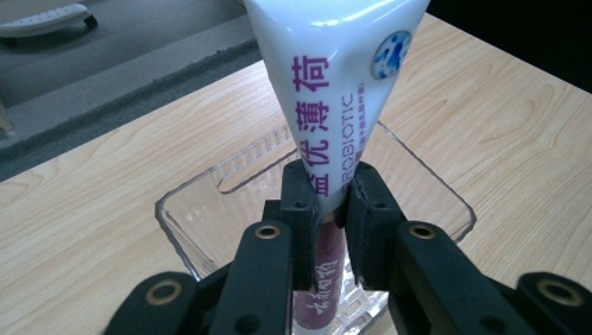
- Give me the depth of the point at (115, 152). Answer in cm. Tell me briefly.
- Around 28.3 cm.
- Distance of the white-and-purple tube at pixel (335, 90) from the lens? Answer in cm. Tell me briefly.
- 6.6 cm.
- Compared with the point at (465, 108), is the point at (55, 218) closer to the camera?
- yes
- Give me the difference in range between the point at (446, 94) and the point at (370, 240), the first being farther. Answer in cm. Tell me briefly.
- About 25.3 cm further away.
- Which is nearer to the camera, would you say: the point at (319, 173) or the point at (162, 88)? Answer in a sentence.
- The point at (319, 173) is the nearer one.
